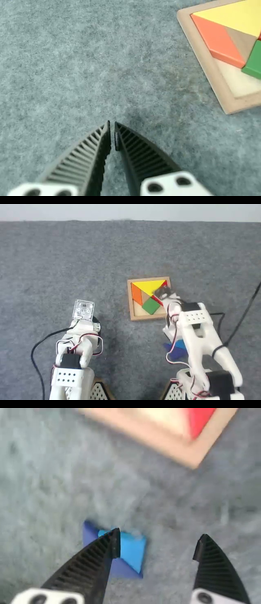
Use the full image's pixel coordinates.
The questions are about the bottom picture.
The distance of the spot at (78, 546) from the light blue triangle at pixel (130, 549) is about 1.6 inches.
By my estimate, the spot at (85, 593) is 3.0 inches from the camera.
The distance from the spot at (86, 568) to the spot at (85, 593) is 0.6 inches.
In this image, the depth of the spot at (86, 568) is roughly 3.5 inches.
In terms of distance to the camera, between the spot at (110, 552) and the spot at (78, 546) the larger belongs to the spot at (78, 546).
The light blue triangle at pixel (130, 549) sits 5.5 inches from the camera.
